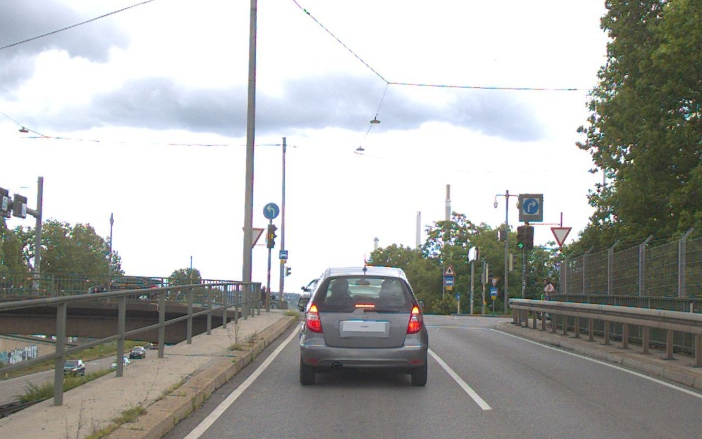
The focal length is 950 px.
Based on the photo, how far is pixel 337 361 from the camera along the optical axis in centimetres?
1218

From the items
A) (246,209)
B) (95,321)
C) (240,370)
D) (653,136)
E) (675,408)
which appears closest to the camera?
(675,408)

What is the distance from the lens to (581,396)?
11.7m

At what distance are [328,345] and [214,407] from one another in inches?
85.9

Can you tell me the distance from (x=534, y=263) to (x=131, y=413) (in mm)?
72131

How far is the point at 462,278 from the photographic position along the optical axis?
77.0 metres

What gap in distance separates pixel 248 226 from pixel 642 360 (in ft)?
59.7

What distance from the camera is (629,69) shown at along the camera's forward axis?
25261mm

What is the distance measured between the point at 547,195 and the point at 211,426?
27.7m

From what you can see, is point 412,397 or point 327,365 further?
point 327,365

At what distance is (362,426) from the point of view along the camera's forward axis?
9390 mm

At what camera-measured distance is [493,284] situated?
235ft

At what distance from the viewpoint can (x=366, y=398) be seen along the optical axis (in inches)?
450

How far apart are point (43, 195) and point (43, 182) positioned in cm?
81

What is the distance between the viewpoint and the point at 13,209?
56.4 metres

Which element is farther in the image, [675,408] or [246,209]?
[246,209]

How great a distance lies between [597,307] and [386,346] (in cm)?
963

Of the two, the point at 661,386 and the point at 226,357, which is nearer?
the point at 661,386

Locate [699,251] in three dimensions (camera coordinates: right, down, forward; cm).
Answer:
(713, 60, 1916)

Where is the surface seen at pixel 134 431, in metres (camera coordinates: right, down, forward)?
(-1.80, 1.68, 7.96)

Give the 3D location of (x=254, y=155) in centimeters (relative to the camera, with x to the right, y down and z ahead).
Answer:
(-322, -203, 3215)

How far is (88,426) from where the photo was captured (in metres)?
8.06

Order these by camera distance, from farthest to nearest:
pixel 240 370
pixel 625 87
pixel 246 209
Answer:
pixel 246 209 > pixel 625 87 > pixel 240 370
